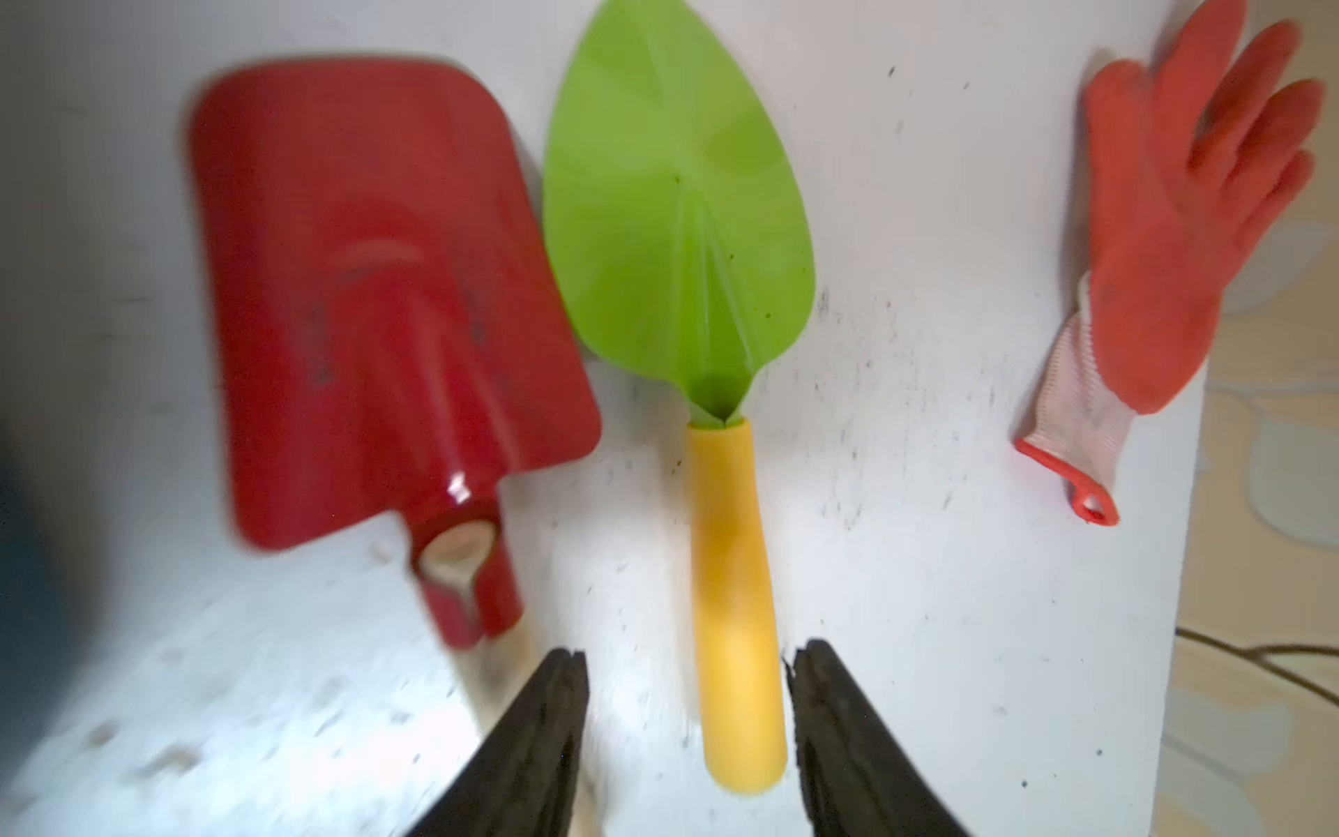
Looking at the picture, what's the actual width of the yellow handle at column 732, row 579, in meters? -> The yellow handle at column 732, row 579: about 0.022 m.
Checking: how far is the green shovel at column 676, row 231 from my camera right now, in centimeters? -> About 12.1 cm from the camera.
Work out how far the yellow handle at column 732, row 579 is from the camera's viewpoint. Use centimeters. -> I'd say 12.5 cm.
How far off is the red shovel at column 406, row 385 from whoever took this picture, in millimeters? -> It's roughly 93 mm from the lens.
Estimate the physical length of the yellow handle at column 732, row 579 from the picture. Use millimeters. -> Somewhere around 97 mm.
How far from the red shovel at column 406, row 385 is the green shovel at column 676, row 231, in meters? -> That's roughly 0.071 m.
